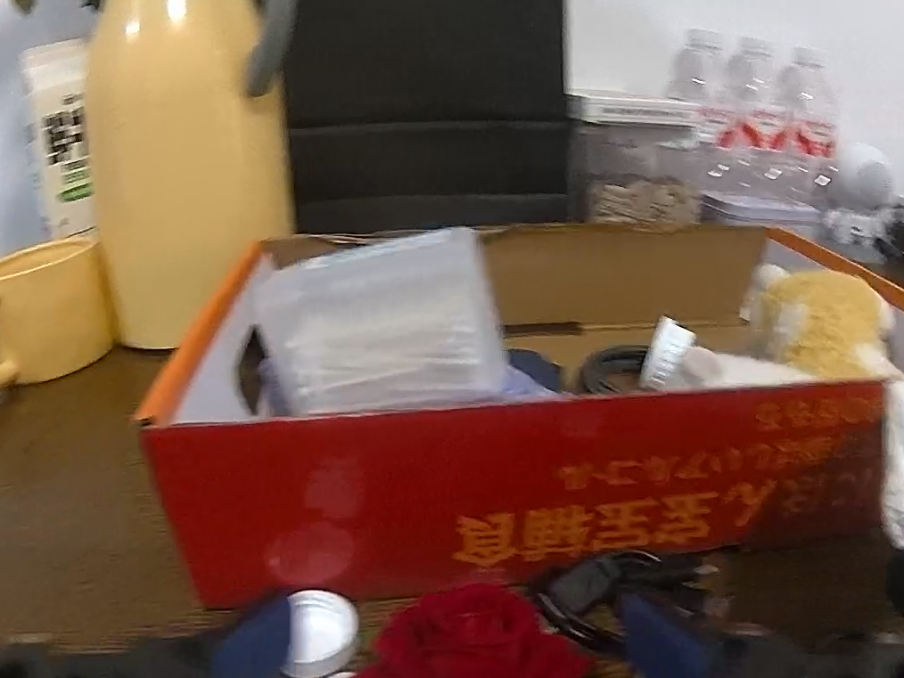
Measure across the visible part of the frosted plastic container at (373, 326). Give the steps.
Physical size: about 8.9 cm
Edge pixels: (269, 353), (495, 309)
Apparent size = sqrt((495 - 269)^2 + (353 - 309)^2) = 230 px
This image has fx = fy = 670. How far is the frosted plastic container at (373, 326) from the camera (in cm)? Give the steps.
Distance = focal length * physical size / apparent size = 670 * 8.9 / 230 = 25.9 cm
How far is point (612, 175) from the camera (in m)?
0.52
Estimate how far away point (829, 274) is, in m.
0.25
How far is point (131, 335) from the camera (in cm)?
41.0
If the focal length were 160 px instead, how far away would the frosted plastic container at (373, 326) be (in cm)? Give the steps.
Distance = focal length * physical size / apparent size = 160 * 8.9 / 230 = 6.2 cm
